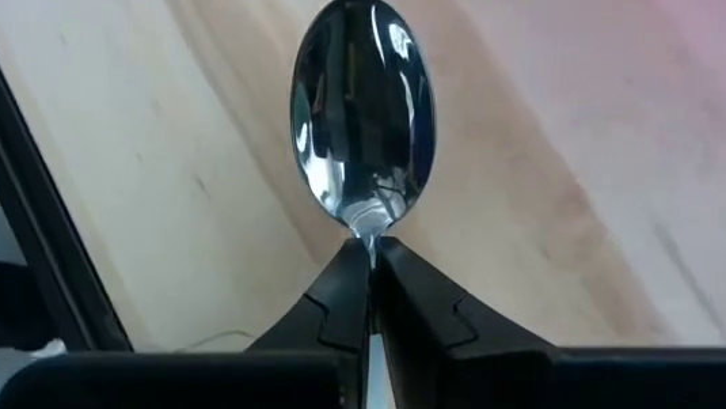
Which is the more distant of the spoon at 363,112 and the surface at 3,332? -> Farther: the surface at 3,332
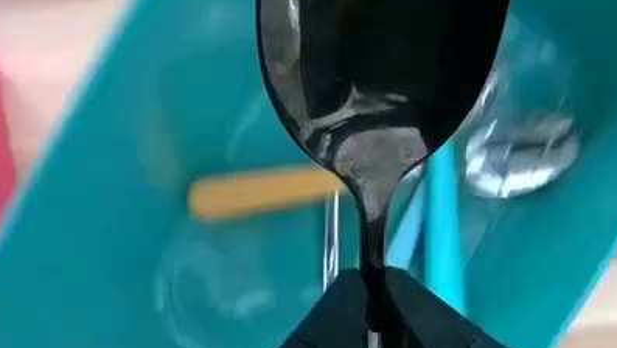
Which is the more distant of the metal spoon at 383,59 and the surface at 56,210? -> Farther: the surface at 56,210
